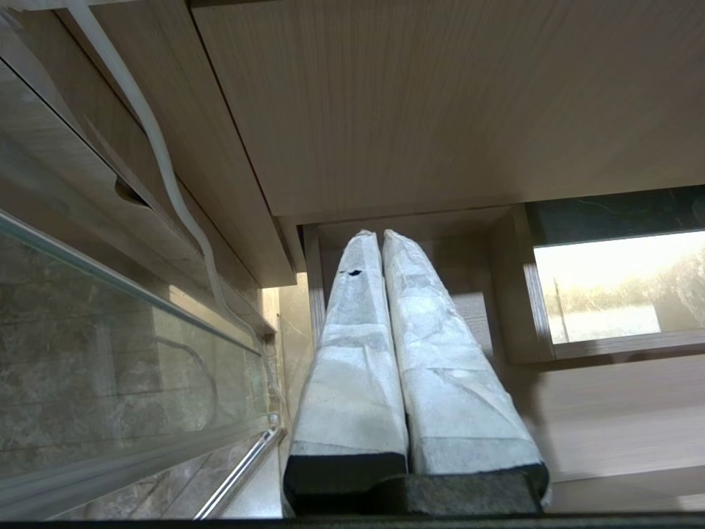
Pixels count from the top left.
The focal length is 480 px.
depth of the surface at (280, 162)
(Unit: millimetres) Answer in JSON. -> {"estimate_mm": 229}
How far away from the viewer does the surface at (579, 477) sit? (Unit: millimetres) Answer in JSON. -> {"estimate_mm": 396}
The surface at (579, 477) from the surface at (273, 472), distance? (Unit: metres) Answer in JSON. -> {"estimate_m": 0.29}
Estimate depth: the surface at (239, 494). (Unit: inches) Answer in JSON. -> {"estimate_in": 19}
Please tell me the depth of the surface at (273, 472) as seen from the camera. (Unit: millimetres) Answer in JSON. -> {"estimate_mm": 501}
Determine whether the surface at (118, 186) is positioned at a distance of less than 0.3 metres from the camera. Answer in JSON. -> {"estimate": true}
